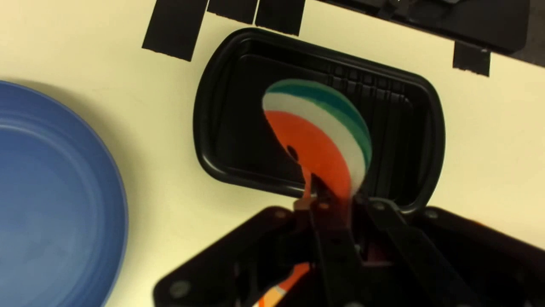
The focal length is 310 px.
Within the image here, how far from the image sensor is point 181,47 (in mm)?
321

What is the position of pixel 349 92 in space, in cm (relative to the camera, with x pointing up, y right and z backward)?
(6.7, 8.3, -34.2)

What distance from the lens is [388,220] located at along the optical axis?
0.381 ft

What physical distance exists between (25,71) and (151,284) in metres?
0.23

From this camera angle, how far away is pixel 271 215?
12.0cm

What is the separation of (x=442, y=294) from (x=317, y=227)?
0.136 feet

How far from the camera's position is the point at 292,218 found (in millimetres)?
122

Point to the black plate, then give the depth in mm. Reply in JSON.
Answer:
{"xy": [236, 154], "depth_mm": 316}

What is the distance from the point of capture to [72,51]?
30.4 cm

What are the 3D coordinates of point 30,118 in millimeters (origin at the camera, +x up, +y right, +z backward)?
(32, -215, -277)

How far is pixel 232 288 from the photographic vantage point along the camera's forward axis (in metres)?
0.09

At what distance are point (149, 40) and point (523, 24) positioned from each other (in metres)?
0.50

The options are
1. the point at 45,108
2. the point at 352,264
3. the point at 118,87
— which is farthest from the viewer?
the point at 118,87

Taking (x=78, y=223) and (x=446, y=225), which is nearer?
(x=446, y=225)

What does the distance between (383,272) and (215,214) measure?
9.21 inches

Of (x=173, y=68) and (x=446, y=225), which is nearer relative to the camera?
(x=446, y=225)

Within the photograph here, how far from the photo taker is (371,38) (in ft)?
1.17

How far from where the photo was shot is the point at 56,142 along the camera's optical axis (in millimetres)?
282
